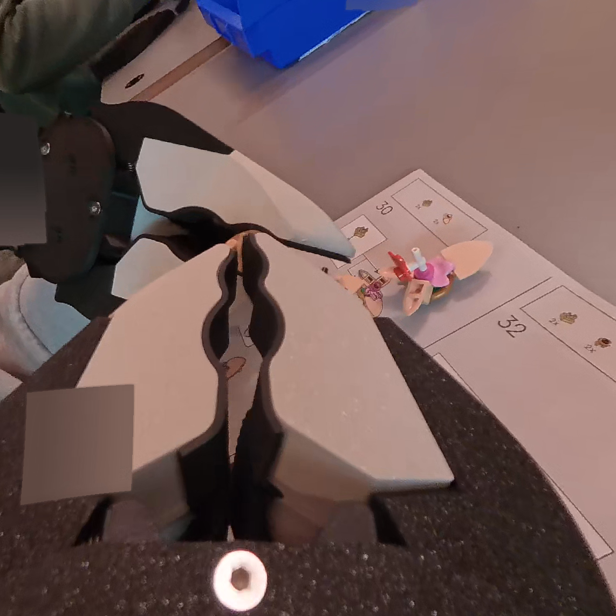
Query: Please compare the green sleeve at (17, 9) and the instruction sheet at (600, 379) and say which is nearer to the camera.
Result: the instruction sheet
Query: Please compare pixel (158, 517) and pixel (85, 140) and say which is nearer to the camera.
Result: pixel (158, 517)
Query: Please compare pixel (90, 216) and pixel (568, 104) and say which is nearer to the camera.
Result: pixel (90, 216)
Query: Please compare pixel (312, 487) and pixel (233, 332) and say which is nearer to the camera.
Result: pixel (312, 487)
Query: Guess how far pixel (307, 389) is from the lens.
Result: 7.9cm
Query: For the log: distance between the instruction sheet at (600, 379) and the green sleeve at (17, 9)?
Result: 87.3cm
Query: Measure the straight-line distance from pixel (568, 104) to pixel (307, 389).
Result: 23.5cm
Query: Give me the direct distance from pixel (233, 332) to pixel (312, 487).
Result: 16.3cm
